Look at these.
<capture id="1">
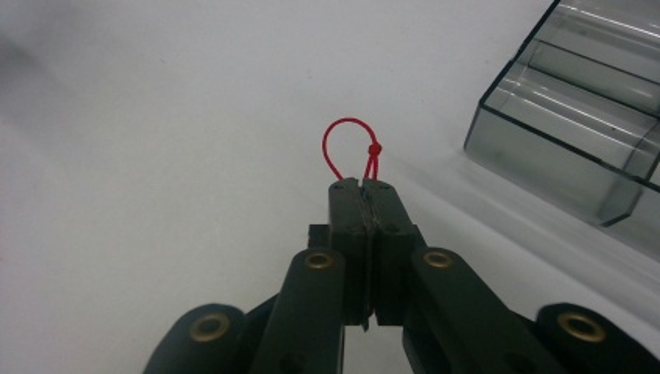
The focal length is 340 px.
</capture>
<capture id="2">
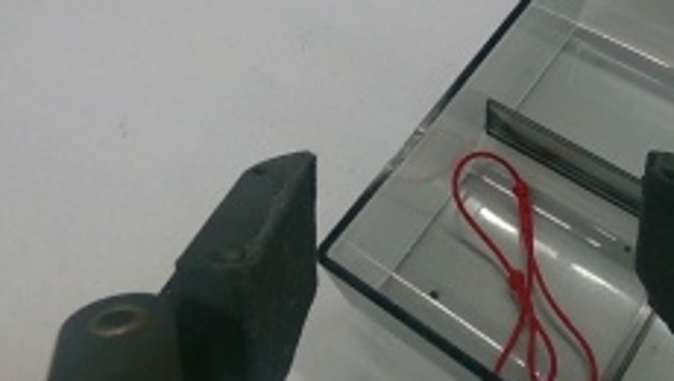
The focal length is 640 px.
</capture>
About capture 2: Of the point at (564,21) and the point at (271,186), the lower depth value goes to the point at (271,186).
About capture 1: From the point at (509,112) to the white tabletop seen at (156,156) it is 19.0cm.
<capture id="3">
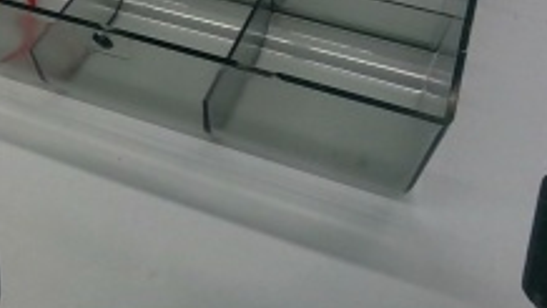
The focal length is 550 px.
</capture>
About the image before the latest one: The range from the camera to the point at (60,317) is 18.7cm.
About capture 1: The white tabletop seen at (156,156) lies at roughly 19.1cm from the camera.
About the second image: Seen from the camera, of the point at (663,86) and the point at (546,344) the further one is the point at (663,86).
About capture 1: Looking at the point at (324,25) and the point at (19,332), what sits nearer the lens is the point at (19,332).
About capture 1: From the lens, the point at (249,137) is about 18.7cm away.
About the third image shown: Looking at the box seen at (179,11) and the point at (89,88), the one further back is the box seen at (179,11).
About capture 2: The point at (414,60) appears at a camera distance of 20.3cm.
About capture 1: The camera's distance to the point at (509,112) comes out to 16.7cm.
